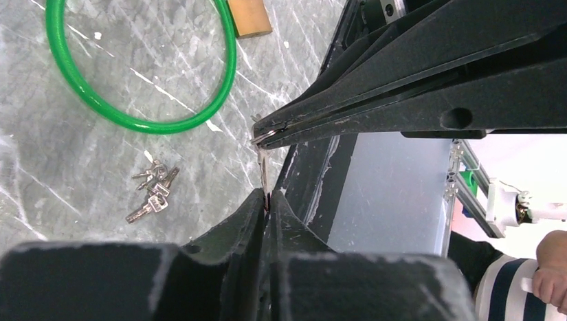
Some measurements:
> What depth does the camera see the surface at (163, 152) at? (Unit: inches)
about 12 in
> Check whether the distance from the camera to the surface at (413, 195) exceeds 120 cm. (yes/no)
no
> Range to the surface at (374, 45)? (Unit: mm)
about 134 mm
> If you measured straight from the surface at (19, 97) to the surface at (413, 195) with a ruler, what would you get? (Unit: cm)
about 66 cm
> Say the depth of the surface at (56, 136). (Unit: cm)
about 25 cm
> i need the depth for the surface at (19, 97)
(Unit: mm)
about 234 mm
